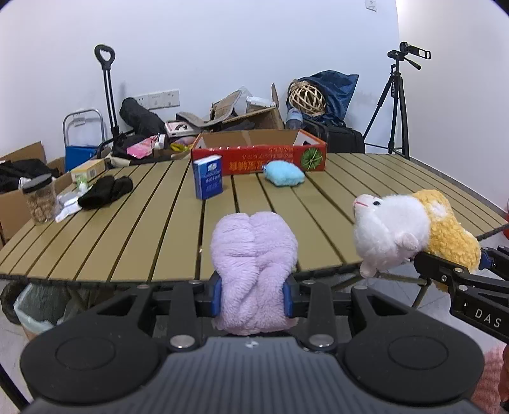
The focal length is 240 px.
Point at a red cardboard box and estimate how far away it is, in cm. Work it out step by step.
Position in the image: (244, 151)
Edges: (191, 154), (326, 148)
Apparent size = √((326 - 191)² + (154 - 148)²) = 135 px
Real size ≈ 32.6 cm
Depth = focal length · real size / apparent size = 240 · 32.6 / 135 = 58.0 cm
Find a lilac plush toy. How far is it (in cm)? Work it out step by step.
Position in the image: (253, 250)
Edges: (219, 274), (290, 272)
Apparent size = √((290 - 219)² + (274 - 272)²) = 71 px
Real size ≈ 3.8 cm
Depth = focal length · real size / apparent size = 240 · 3.8 / 71 = 12.8 cm
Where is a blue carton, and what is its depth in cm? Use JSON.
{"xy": [207, 175], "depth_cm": 43.1}
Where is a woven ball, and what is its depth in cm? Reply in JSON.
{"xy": [306, 98], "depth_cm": 106.4}
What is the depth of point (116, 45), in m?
0.898
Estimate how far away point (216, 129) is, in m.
0.841
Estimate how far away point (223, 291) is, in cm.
11.5
